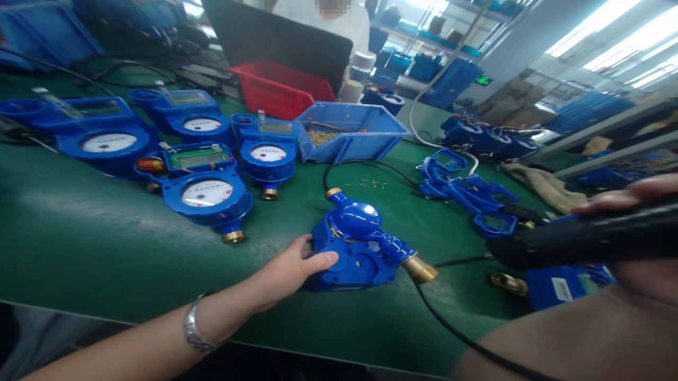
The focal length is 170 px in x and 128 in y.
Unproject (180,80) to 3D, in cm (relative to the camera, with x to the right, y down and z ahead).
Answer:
(-43.4, -42.5, 48.3)

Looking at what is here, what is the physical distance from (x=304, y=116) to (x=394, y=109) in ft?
1.179

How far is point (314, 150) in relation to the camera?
35.7cm

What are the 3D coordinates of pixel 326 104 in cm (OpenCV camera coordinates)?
(-1.1, -27.2, 39.8)

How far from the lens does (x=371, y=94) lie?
22.96 inches

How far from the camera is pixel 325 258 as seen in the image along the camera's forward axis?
0.594ft

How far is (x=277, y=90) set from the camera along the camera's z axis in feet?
1.349

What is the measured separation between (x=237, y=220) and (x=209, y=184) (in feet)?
0.270

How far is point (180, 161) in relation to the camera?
221 mm

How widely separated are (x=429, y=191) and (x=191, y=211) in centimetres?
44.8

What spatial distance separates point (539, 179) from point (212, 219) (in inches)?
37.42

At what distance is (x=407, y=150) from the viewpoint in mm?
582

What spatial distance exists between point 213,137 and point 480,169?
85.2cm

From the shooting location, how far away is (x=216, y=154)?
0.791 ft

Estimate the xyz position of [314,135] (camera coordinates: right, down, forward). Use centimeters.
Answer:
(-4.5, -19.9, 44.9)

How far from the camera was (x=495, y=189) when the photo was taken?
1.613 ft

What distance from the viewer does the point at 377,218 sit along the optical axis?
0.245m
